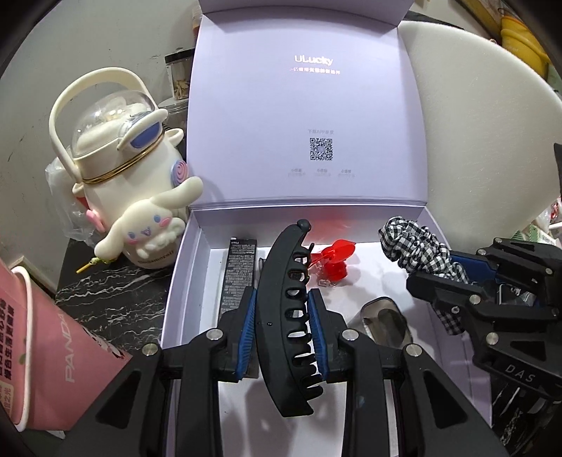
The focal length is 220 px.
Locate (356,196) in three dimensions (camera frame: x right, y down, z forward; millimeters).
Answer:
(65, -35, 173)

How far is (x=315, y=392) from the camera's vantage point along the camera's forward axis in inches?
3.53

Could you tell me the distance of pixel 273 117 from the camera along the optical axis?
0.510 ft

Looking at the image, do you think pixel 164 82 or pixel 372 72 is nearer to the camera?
pixel 372 72

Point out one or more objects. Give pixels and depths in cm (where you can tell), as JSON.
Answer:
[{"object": "black hair clip", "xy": [281, 316], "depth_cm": 10.6}, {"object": "mirror", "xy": [383, 323]}]

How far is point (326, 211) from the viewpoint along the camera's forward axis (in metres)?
0.179

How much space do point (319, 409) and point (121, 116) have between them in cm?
25.1

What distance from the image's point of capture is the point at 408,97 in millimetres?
151

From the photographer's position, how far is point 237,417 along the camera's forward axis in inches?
4.61

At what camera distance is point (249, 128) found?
157mm

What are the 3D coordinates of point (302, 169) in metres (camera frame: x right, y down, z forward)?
(0.018, -0.055, 0.166)

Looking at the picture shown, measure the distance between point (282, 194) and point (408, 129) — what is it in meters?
0.138

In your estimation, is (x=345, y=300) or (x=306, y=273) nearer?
(x=306, y=273)

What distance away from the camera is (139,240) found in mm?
132

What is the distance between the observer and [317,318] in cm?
9.3

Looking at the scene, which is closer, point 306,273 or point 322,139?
point 306,273

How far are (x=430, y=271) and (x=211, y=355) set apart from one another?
125 mm

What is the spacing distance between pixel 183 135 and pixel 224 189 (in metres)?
0.062
